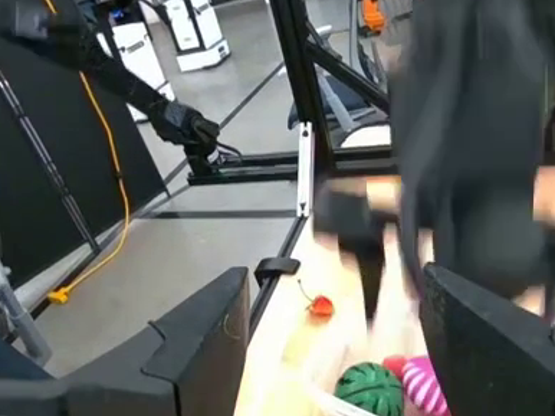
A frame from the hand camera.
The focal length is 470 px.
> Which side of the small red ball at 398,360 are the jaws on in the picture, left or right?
Left.
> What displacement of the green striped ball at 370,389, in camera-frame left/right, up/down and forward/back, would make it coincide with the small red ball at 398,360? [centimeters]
4 cm right, 0 cm up, 6 cm forward.
